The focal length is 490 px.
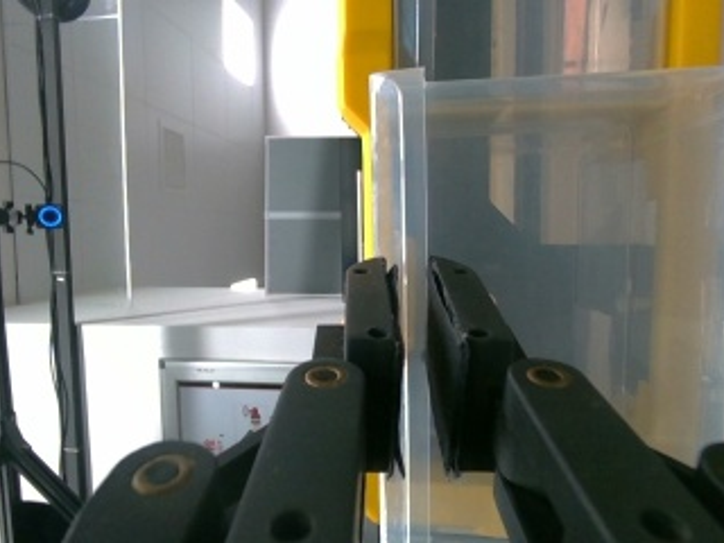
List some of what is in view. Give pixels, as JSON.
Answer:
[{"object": "drawer", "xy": [575, 259]}]

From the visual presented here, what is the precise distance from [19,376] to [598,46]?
1.847 meters

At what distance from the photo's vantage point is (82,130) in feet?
6.766

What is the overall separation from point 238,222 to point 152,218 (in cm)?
75.8

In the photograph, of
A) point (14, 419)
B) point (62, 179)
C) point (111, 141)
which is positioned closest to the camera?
point (14, 419)

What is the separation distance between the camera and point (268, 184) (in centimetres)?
201.8

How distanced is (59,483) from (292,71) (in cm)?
282.2

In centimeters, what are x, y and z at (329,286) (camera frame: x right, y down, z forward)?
(-13.5, 6.0, 200.6)

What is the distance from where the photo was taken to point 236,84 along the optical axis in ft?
10.351

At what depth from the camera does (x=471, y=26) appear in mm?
141

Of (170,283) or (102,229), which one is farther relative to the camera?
(170,283)

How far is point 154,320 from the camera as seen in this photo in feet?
5.187

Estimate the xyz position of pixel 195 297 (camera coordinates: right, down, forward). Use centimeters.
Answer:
(-72.0, 11.2, 211.5)

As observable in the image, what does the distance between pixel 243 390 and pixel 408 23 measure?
4.823 feet

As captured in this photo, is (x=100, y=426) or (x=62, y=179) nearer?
(x=62, y=179)

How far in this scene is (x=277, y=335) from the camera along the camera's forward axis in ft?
4.805

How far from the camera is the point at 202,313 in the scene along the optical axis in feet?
5.578

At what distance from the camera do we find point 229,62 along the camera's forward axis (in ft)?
10.133
